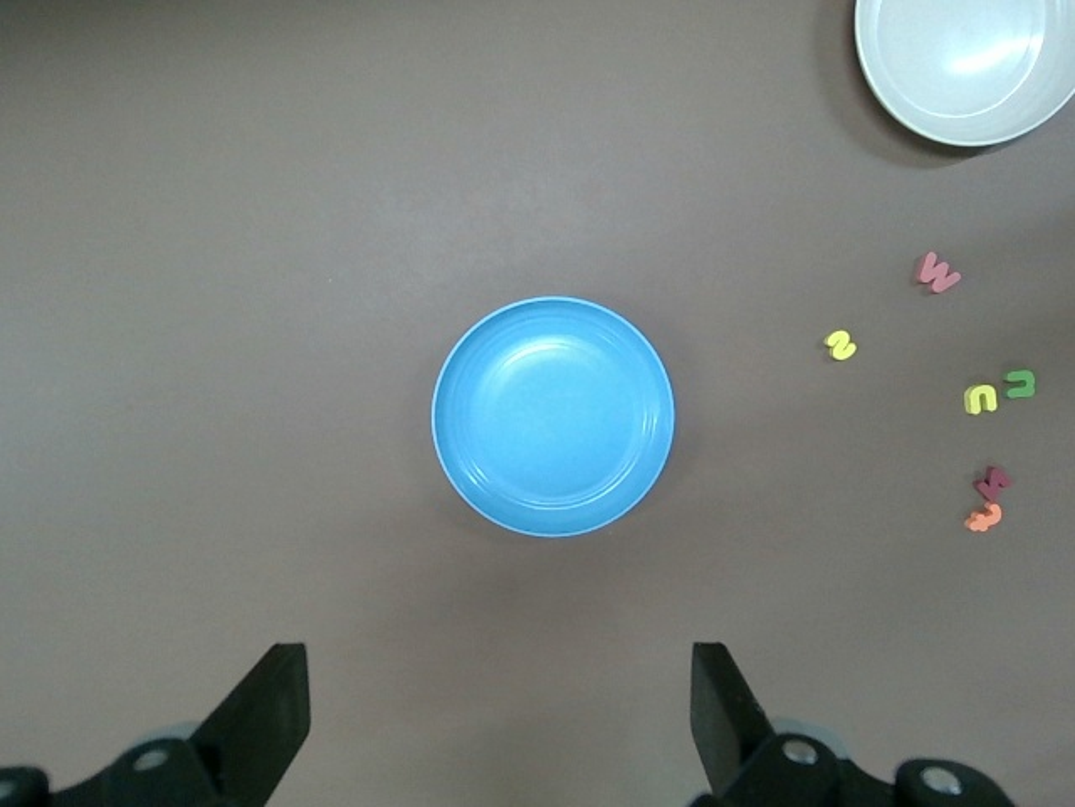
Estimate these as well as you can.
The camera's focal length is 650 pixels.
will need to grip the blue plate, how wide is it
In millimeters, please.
198 millimetres.
